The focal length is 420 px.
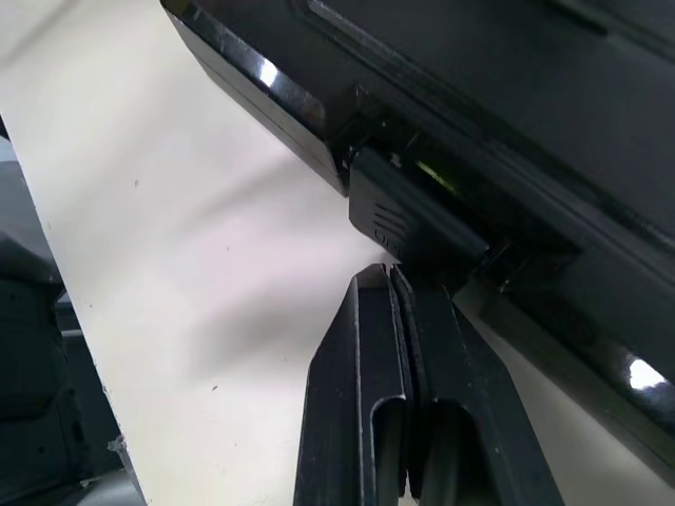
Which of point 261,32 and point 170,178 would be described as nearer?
point 261,32

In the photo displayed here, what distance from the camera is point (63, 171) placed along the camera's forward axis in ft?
0.468

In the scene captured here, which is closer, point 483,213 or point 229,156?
point 483,213

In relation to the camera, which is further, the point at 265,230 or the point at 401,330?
the point at 265,230

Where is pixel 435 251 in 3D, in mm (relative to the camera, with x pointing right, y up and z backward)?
(19, 0, -77)

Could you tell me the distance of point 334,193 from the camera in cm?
11.4

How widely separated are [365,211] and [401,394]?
42 millimetres

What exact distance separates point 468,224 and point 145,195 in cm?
10.3

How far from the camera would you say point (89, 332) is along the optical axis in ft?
0.401

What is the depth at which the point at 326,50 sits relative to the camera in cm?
8.3

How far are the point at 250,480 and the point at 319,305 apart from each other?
4.5 cm

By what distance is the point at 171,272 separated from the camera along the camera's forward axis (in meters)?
0.120

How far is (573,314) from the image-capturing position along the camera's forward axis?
65 mm

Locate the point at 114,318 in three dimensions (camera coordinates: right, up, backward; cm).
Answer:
(-6.4, -1.9, -12.1)

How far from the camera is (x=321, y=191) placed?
115mm

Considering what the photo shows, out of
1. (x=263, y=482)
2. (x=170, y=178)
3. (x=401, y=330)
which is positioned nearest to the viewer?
(x=401, y=330)

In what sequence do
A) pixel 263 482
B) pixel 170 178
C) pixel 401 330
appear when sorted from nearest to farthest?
pixel 401 330, pixel 263 482, pixel 170 178

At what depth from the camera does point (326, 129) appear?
77 mm

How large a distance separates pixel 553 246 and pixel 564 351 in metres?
0.017

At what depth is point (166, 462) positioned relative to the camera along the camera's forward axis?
103mm

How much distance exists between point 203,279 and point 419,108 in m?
0.075

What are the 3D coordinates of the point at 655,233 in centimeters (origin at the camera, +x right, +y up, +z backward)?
(5.1, 0.3, -6.5)

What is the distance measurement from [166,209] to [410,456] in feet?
0.331
